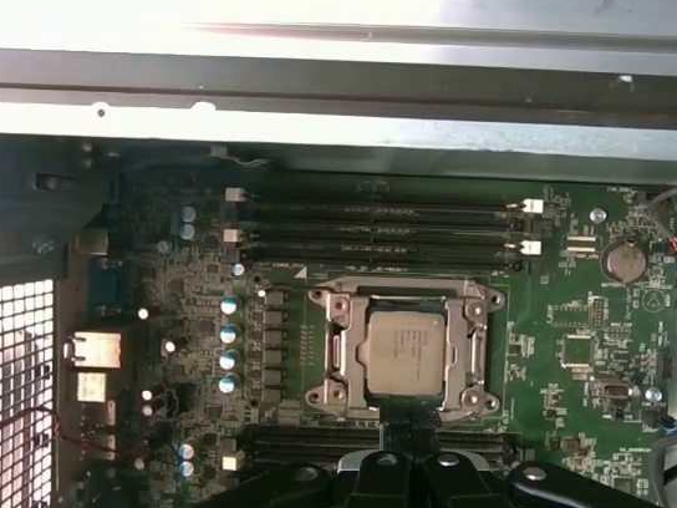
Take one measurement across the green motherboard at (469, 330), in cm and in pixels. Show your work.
True span ~ 28.8 cm
Edges: (143, 347), (672, 320)
Apparent span = sqrt((672 - 143)**2 + (347 - 320)**2) = 530 px
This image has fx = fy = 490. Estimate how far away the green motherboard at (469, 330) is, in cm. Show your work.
Distance = focal length * true span / apparent span = 490 * 28.8 / 530 = 26.6 cm
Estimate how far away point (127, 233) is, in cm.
26.2
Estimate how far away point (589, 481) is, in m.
0.105
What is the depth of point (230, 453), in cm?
24.7
